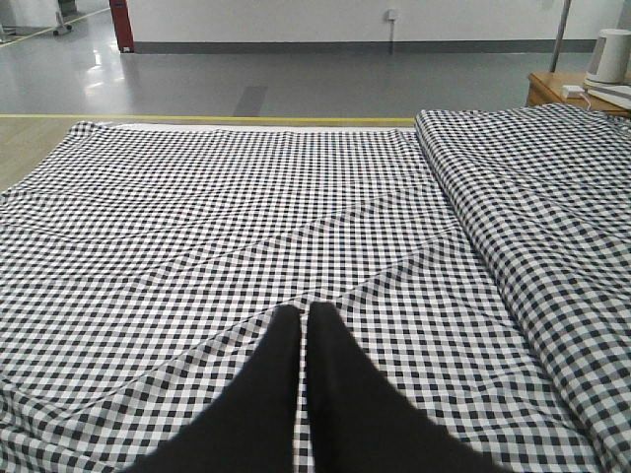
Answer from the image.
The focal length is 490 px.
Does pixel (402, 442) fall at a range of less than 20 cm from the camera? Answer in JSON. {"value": true}
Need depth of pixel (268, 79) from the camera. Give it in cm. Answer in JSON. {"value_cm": 394.1}
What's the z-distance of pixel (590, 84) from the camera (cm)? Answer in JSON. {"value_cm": 179.9}
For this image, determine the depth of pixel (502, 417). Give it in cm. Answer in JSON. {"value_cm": 60.2}
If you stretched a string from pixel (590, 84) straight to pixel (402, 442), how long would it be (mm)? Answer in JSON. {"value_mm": 2081}
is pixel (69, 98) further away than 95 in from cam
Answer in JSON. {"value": true}
